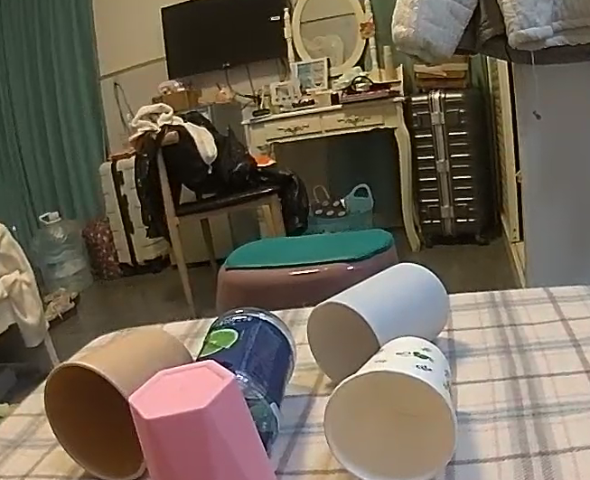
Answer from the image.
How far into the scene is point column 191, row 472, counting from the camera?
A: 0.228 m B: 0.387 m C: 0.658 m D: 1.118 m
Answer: A
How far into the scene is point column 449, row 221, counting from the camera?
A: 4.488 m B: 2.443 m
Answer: B
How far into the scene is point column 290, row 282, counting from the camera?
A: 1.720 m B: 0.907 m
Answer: B
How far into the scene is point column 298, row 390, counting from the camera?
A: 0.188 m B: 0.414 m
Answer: B
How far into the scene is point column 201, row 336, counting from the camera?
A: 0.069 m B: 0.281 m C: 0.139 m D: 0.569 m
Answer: D
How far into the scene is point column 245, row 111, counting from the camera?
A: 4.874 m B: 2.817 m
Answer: B
